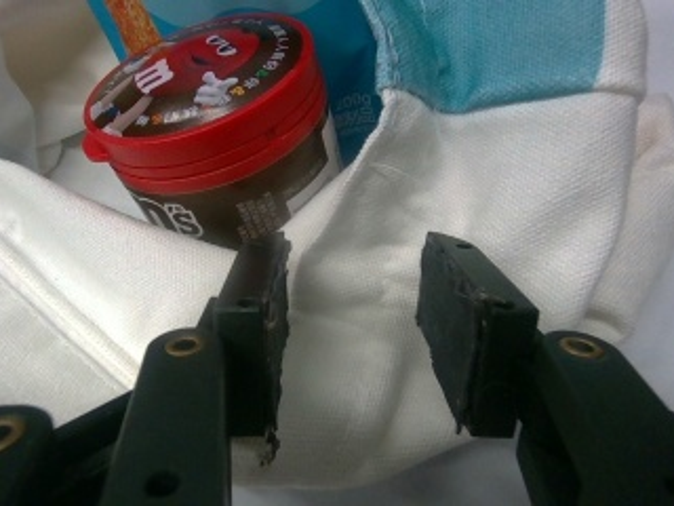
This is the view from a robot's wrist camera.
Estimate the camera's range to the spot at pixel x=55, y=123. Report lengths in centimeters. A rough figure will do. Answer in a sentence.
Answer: Seen from the camera, the spot at pixel x=55, y=123 lies at a depth of 24 cm.
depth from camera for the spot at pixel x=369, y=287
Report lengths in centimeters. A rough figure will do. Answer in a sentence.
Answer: The camera sees the spot at pixel x=369, y=287 at a depth of 11 cm.
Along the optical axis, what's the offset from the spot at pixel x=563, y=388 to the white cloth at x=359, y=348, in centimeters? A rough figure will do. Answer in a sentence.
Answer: Along the optical axis, the white cloth at x=359, y=348 is offset behind the spot at pixel x=563, y=388 by 4 cm.
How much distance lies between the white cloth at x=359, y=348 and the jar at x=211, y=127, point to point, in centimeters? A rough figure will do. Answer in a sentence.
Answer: Between the white cloth at x=359, y=348 and the jar at x=211, y=127, the distance is 6 cm.
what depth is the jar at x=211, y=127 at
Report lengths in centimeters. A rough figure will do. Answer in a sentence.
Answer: Relative to the camera, the jar at x=211, y=127 sits at a depth of 10 cm.
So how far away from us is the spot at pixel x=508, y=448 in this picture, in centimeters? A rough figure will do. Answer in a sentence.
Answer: The scene depth at the spot at pixel x=508, y=448 is 12 cm.
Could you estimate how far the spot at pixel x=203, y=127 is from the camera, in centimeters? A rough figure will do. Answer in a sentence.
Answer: The spot at pixel x=203, y=127 appears at a camera distance of 10 cm.
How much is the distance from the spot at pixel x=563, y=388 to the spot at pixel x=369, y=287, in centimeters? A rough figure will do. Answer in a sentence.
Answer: Measured in 3D, the distance from the spot at pixel x=563, y=388 to the spot at pixel x=369, y=287 is 5 cm.
